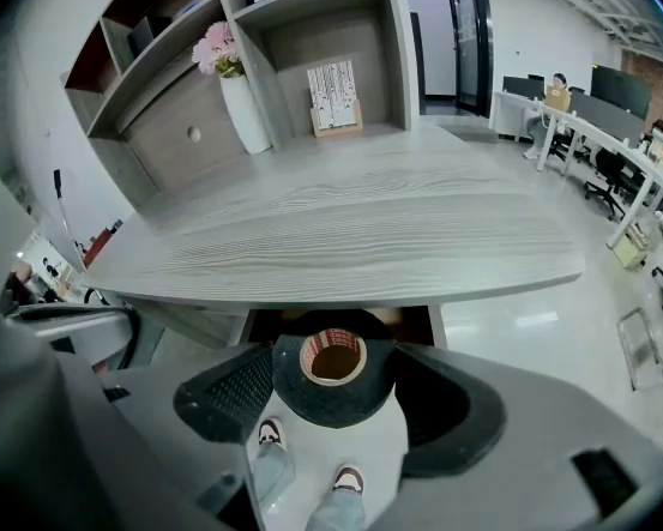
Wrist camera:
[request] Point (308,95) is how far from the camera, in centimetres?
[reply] Its depth is about 31.5 cm.
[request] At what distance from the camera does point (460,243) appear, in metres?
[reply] 0.097 m.
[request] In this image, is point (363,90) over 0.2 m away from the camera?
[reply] yes
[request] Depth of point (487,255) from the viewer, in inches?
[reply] The camera is 3.4 in from point (487,255).
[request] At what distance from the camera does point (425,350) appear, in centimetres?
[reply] Point (425,350) sits about 8.0 cm away.
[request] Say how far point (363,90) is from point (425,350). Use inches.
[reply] roughly 18.8 in
